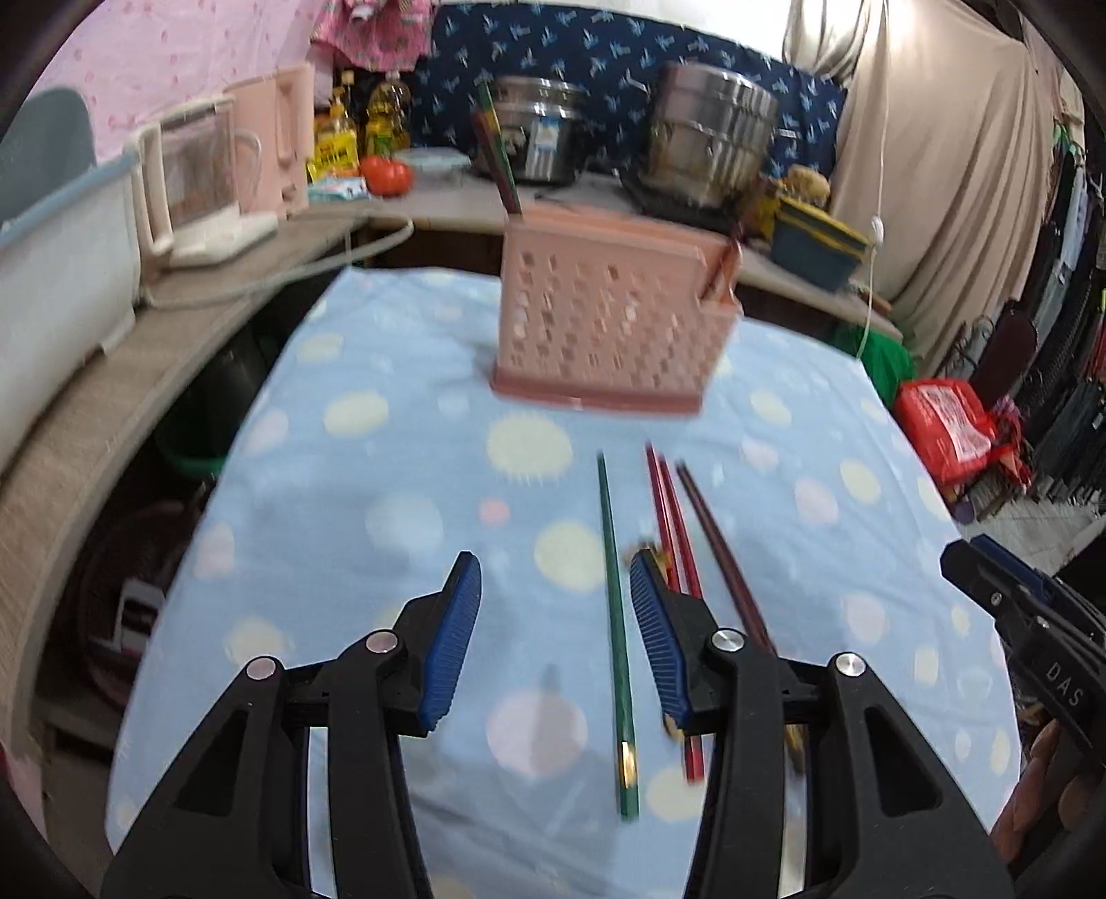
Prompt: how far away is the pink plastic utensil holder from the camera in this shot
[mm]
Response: Approx. 288 mm

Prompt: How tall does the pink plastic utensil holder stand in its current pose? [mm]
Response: Approx. 143 mm

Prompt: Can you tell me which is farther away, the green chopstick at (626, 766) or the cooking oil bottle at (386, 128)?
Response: The cooking oil bottle

